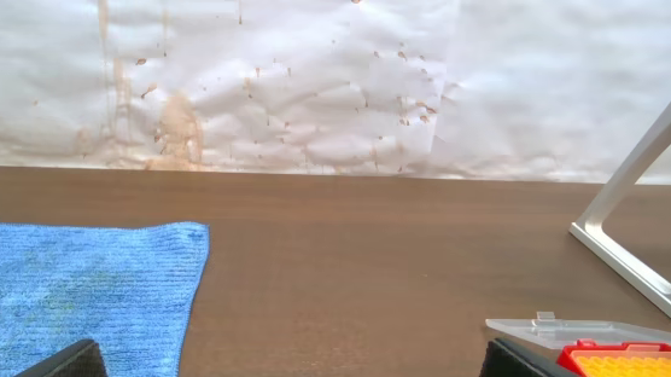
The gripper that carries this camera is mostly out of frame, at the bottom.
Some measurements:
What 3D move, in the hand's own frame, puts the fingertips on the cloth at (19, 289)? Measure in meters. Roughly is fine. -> You'd move 0.26 m left, 0.15 m down and 0.21 m forward.
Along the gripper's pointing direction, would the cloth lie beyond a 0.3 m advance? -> no
